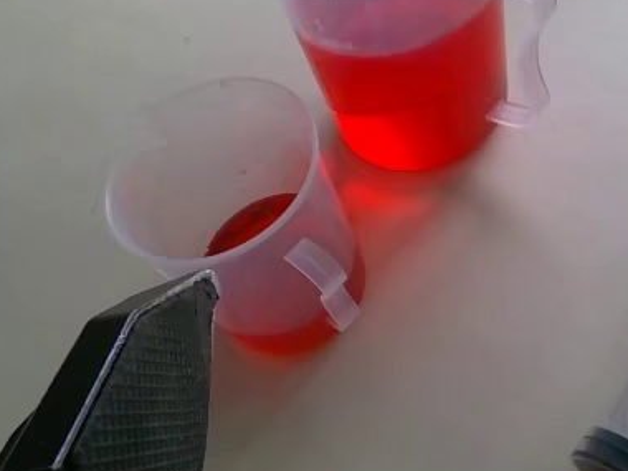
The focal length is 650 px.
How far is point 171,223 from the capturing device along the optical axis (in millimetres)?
256

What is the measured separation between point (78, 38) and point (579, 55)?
0.288 m

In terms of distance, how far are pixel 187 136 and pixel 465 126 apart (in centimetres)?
11.5

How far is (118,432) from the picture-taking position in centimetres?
7.0

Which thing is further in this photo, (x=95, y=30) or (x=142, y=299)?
(x=95, y=30)

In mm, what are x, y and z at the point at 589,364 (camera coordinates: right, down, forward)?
(98, 46, 226)

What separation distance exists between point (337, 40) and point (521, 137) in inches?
3.78

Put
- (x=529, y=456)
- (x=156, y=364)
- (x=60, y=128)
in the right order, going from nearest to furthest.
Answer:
(x=156, y=364), (x=529, y=456), (x=60, y=128)

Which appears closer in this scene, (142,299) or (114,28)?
(142,299)

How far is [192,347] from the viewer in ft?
0.304

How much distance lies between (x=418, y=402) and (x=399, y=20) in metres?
0.137

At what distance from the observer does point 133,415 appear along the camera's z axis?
0.073 metres

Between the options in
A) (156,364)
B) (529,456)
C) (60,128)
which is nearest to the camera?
(156,364)

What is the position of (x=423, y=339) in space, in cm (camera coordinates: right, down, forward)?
(4.2, 4.0, 24.6)

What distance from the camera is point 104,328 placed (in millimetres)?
77

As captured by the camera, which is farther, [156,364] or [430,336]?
[430,336]

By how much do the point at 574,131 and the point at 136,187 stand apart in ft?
0.603

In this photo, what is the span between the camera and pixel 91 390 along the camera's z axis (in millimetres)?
68

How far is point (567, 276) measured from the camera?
0.245 m

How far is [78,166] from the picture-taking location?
13.63 inches

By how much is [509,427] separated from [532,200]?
95 millimetres

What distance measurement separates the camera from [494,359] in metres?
0.236

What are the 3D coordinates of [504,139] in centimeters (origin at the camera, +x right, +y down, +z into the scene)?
(8.5, -4.3, 28.4)
